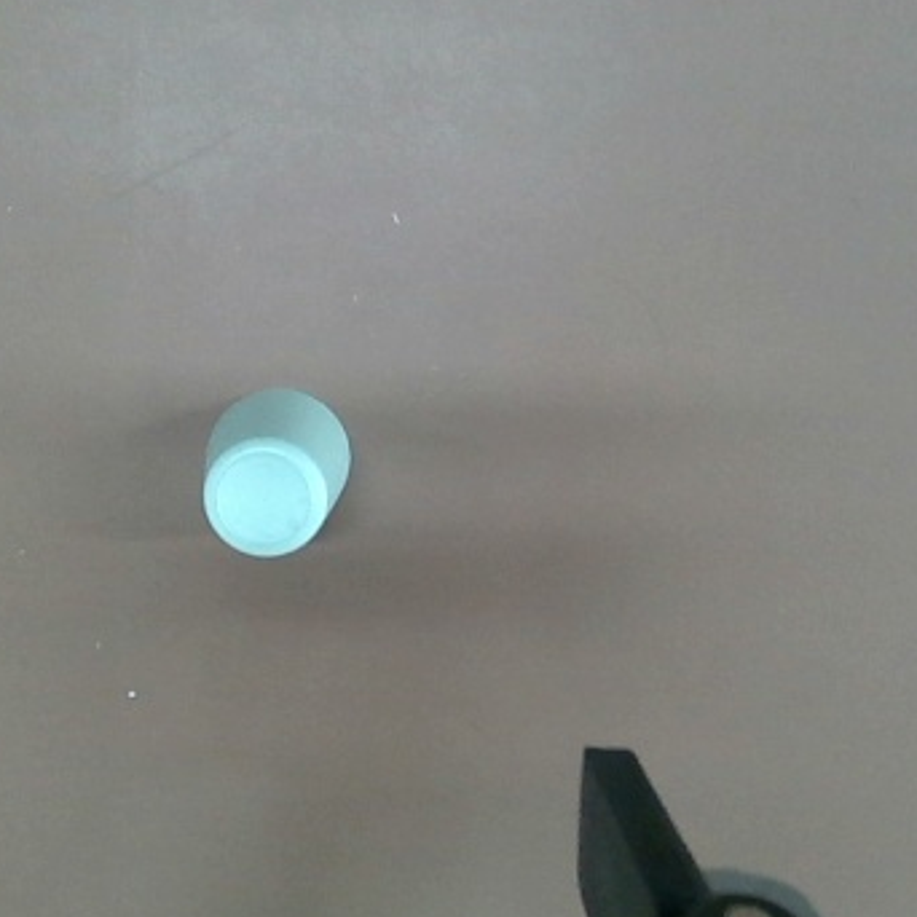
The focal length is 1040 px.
How big is the sideways gap from the hand to the light blue cup near 280,443, and which way? No need to be exact.
Answer: left: 20 millimeters
In the camera on the hand, the light blue cup near 280,443 is how much up or down from the gripper center line? No need to be exact.
Answer: up: 3 millimeters
How much more must the gripper move forward for its fingers to be level with the light blue cup near 280,443? No need to be exact.
Answer: 306 millimeters
